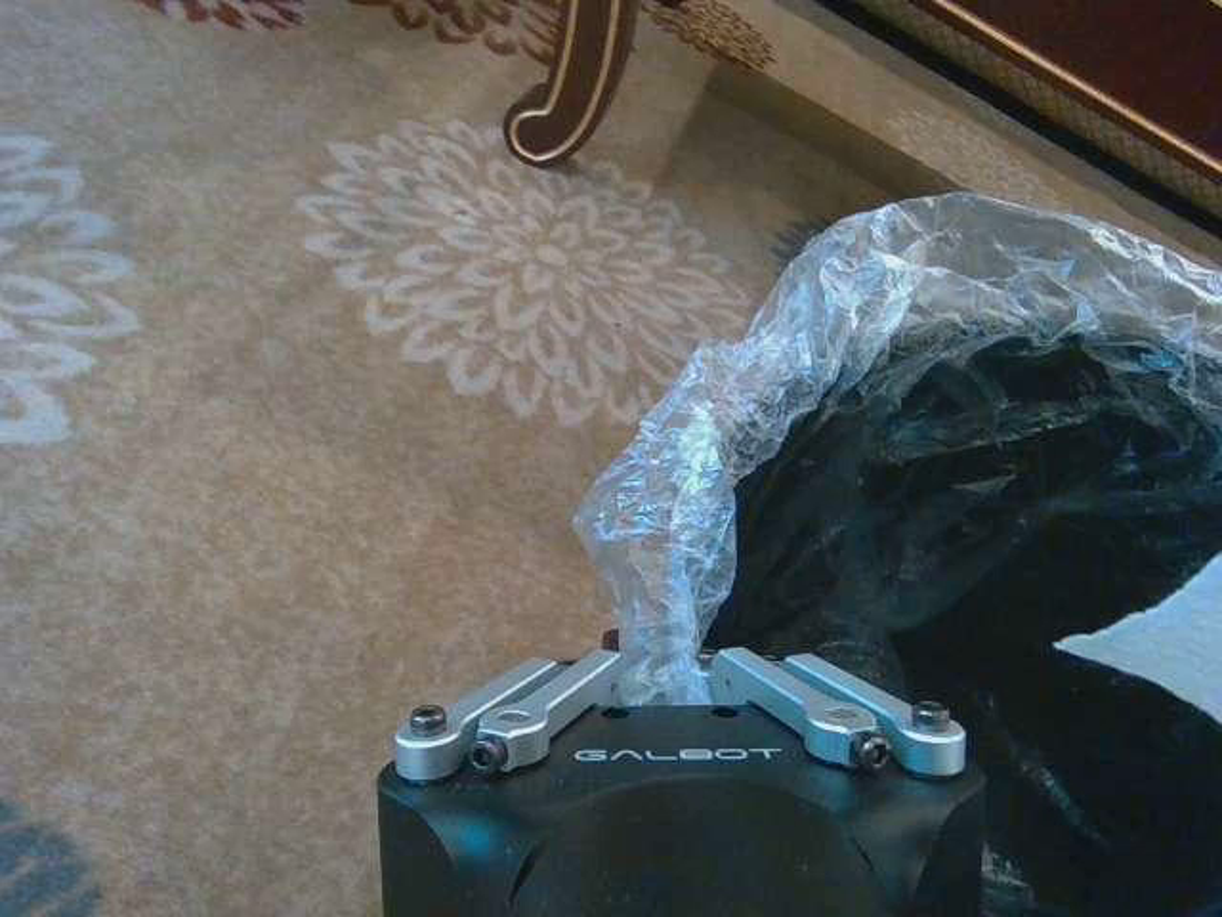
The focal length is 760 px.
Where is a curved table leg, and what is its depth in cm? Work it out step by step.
Position in the image: (554, 119)
Edges: (551, 66), (610, 96)
Span in pixels = sqrt((610 - 551)^2 + (96 - 66)^2) = 66 px
Physical span ≈ 6.8 cm
Depth = focal length * physical span / span in pixels = 760 * 6.8 / 66 = 78.3 cm
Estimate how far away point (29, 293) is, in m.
0.502
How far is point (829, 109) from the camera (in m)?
1.324
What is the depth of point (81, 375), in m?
0.482
